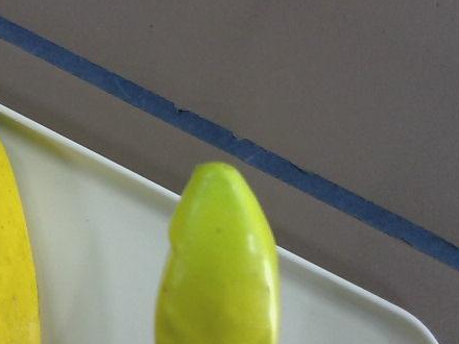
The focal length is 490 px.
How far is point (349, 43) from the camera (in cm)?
21.2
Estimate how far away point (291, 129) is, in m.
0.21
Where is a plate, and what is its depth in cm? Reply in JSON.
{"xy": [96, 217], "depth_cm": 20.9}
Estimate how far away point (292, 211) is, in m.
0.20
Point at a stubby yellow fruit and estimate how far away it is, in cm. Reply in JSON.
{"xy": [217, 311], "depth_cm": 12.1}
